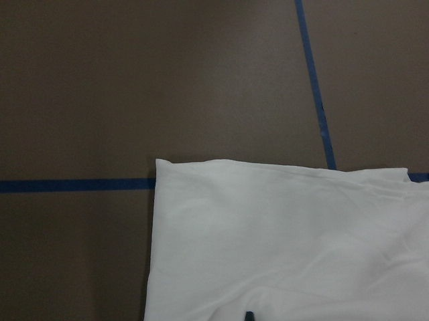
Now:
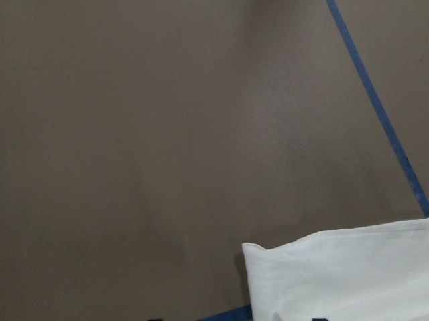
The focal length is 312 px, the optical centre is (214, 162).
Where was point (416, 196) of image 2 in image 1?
[322, 133]
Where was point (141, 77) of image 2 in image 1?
out of view
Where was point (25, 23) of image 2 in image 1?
out of view
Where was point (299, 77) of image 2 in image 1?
[250, 19]
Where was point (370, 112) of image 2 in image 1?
[302, 61]
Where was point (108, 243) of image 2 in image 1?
[51, 101]
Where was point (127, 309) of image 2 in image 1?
[55, 155]
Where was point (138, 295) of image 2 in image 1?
[67, 147]
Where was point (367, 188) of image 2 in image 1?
[283, 117]
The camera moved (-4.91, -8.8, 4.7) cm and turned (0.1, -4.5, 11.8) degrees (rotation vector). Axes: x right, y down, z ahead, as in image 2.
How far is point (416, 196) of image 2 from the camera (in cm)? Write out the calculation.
Match in image 1: (322, 133)
Lens distortion: small
Corrected for the turn = (322, 133) rotated by (-0.1, 4.5, -11.8) degrees = (342, 108)
Disparity in y = 108 - 196 = -88 px
Pixels from centre = 108 - 162 = -54 px
Depth = (focal length * move down - pixels from centre * move ahead) / disparity = (312 * (-8.8) - (-54) * 4.7) / (-88) = (-2745.6 - (-253.8)) / (-88) = -2491.8 / (-88) = 28.3 cm
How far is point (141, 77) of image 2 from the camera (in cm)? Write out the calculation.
Match in image 1: out of view, so can't triangulate
Depth: about 29.0 cm
